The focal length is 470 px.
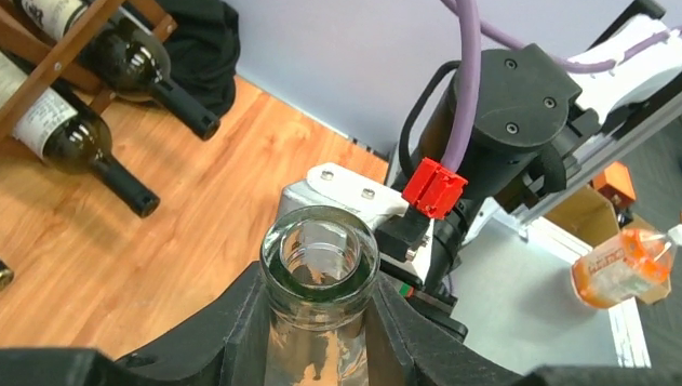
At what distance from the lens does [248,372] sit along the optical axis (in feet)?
0.314

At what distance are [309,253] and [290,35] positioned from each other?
0.764 metres

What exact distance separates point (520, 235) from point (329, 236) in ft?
2.871

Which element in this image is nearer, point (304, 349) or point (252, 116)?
point (304, 349)

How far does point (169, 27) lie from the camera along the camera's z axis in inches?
21.70

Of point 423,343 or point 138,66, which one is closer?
point 423,343

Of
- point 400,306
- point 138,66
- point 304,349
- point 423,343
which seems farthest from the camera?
point 138,66

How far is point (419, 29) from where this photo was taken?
0.775 meters

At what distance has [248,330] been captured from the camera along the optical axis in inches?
3.70

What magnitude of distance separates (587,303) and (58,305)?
0.873 metres

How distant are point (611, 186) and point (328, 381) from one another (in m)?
2.322

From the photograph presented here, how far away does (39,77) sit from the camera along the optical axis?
432mm

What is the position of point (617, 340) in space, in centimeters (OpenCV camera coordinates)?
(50.8, 27.1, 86.0)

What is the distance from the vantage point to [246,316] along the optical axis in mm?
98

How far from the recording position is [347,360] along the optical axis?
0.474ft

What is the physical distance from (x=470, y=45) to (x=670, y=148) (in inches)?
195.78

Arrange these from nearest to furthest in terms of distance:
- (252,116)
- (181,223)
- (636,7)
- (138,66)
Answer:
(636,7) < (138,66) < (181,223) < (252,116)

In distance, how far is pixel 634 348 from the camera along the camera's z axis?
85.3 centimetres

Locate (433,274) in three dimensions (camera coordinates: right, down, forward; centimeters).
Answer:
(4.9, 4.3, 24.9)

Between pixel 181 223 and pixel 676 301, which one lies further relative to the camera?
pixel 676 301

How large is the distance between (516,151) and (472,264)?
24.50 inches

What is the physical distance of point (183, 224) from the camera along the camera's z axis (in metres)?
0.587

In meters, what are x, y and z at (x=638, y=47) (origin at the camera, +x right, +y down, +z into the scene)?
(0.237, -0.116, 0.386)
